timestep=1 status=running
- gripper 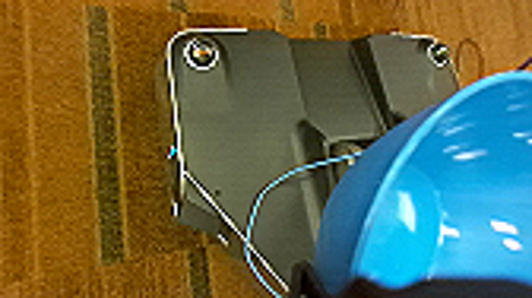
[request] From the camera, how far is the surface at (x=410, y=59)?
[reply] The camera sees the surface at (x=410, y=59) at a depth of 63.1 centimetres.
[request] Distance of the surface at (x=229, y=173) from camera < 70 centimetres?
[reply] yes
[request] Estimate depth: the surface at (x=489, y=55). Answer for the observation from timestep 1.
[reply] The distance between the camera and the surface at (x=489, y=55) comes out to 118.8 centimetres.
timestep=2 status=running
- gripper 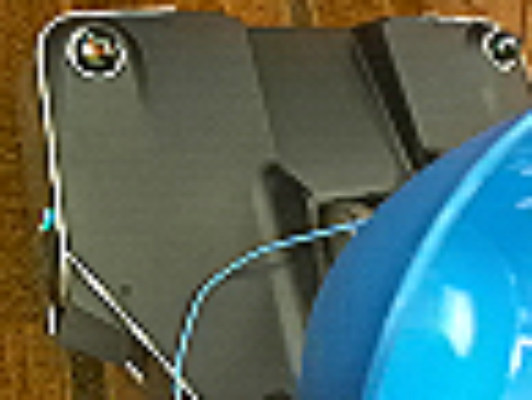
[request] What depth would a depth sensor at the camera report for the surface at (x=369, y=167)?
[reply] The camera is separated from the surface at (x=369, y=167) by 59.9 centimetres.
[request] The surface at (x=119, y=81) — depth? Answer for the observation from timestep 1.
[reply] The surface at (x=119, y=81) sits 69.5 centimetres from the camera.
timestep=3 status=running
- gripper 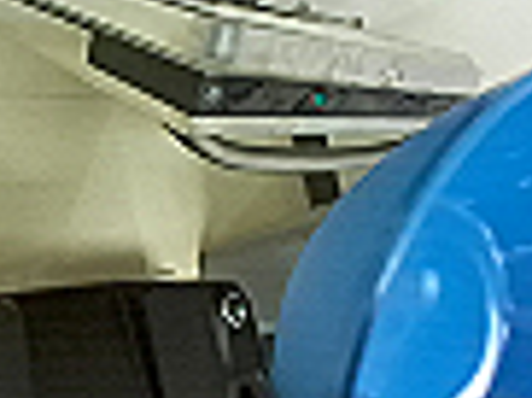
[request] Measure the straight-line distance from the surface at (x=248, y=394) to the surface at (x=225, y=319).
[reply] The 3D distance between the surface at (x=248, y=394) and the surface at (x=225, y=319) comes to 76.1 centimetres.
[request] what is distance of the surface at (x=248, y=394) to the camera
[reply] The range from the camera to the surface at (x=248, y=394) is 13.5 centimetres.
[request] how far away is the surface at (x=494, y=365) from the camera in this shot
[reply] Looking through the camera, the surface at (x=494, y=365) is about 20.8 centimetres away.
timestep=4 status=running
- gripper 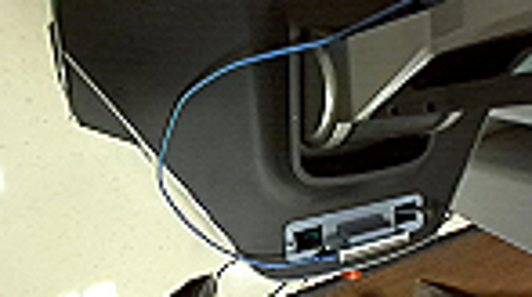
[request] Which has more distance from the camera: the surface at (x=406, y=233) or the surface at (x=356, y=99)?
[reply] Looking at the surface at (x=356, y=99) and the surface at (x=406, y=233), the one further back is the surface at (x=406, y=233).
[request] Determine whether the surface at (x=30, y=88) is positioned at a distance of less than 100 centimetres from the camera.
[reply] yes
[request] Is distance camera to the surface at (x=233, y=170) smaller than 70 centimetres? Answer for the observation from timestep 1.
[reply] yes
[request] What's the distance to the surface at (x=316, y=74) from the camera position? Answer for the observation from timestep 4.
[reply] Relative to the camera, the surface at (x=316, y=74) sits at a depth of 32.3 centimetres.
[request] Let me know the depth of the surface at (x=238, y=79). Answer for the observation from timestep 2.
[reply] Seen from the camera, the surface at (x=238, y=79) lies at a depth of 52.1 centimetres.
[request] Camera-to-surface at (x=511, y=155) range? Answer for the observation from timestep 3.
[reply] The range from the camera to the surface at (x=511, y=155) is 17.8 centimetres.
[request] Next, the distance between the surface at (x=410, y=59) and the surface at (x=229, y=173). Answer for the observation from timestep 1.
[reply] From the surface at (x=410, y=59) to the surface at (x=229, y=173) it is 48.1 centimetres.
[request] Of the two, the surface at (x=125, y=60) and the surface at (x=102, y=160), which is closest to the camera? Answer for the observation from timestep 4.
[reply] Comparing the surface at (x=125, y=60) with the surface at (x=102, y=160), the nearer to the camera is the surface at (x=125, y=60).
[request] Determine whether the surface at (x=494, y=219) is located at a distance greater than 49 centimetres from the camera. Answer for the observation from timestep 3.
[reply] no
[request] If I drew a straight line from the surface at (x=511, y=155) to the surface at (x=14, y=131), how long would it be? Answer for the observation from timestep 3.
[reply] The distance of the surface at (x=511, y=155) from the surface at (x=14, y=131) is about 97.0 centimetres.
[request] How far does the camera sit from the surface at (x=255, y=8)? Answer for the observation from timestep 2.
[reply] The distance from the camera to the surface at (x=255, y=8) is 90.0 centimetres.
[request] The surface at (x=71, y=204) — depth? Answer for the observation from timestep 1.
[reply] From the look of it, the surface at (x=71, y=204) is 63.8 centimetres from the camera.
